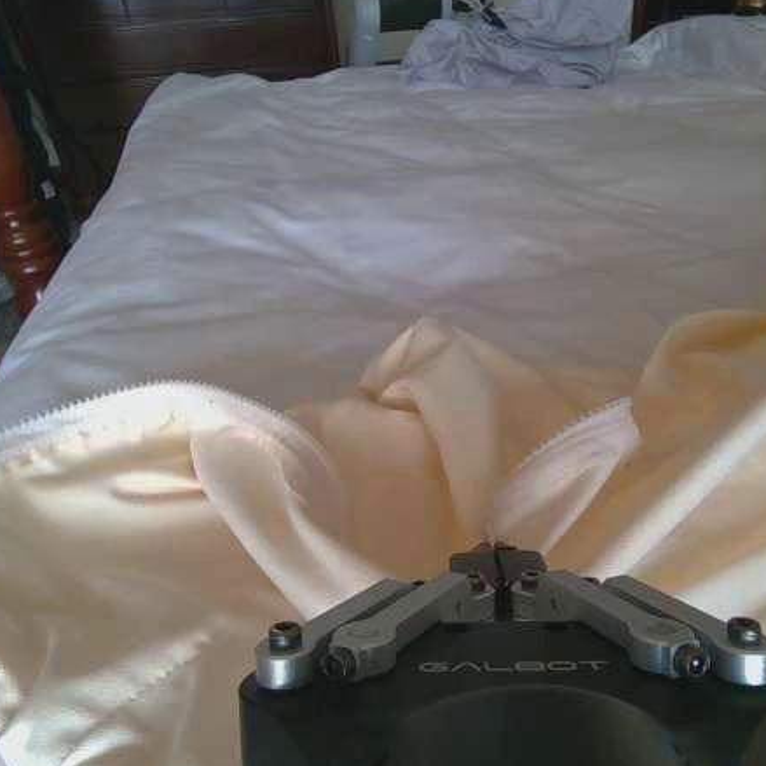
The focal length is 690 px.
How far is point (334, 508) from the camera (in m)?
0.295
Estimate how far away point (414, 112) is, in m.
1.091
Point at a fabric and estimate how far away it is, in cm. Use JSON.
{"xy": [566, 30], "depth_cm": 129.7}
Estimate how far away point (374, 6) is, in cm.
173.4
